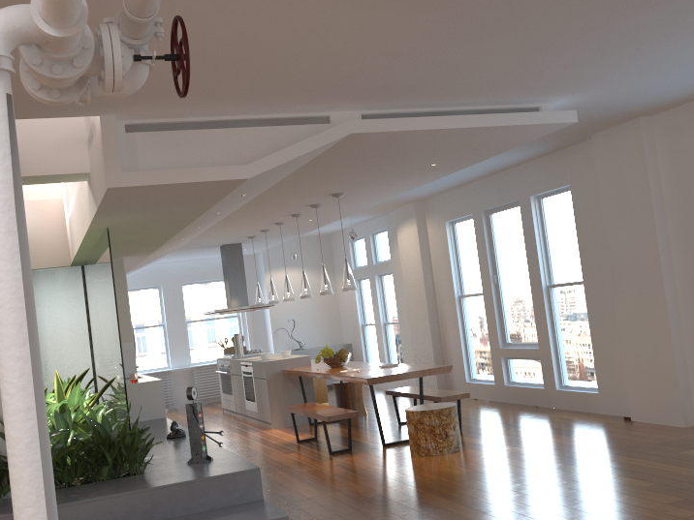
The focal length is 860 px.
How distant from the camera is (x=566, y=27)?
15.0 feet

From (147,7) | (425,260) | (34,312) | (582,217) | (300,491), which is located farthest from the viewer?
(425,260)

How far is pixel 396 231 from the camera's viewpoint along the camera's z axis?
12558 millimetres

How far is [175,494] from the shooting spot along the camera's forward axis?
5616 mm

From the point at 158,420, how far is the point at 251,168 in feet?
16.5

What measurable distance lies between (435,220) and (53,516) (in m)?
9.65

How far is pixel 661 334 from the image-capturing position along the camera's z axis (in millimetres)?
7520

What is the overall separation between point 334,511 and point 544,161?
4.81 metres

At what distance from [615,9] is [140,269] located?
1086 cm

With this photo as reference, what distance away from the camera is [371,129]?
5794 mm

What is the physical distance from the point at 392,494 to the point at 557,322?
12.6 ft

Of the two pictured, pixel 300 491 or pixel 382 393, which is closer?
pixel 300 491

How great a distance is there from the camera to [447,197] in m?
11.3

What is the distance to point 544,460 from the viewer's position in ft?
22.0

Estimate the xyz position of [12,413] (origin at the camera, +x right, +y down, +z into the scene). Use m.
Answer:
(-0.86, 0.40, 2.20)

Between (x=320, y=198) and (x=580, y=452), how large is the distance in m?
3.68

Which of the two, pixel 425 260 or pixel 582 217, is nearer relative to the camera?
pixel 582 217

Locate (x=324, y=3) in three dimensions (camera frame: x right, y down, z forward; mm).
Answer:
(-100, -1121, 3757)

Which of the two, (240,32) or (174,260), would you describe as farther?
(174,260)

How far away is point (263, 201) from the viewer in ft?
28.2

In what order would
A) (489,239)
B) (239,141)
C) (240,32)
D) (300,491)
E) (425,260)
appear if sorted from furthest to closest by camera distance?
1. (425,260)
2. (489,239)
3. (300,491)
4. (239,141)
5. (240,32)

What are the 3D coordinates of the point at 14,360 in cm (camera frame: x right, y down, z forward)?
(-86, 26, 220)

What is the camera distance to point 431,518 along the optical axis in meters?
5.37
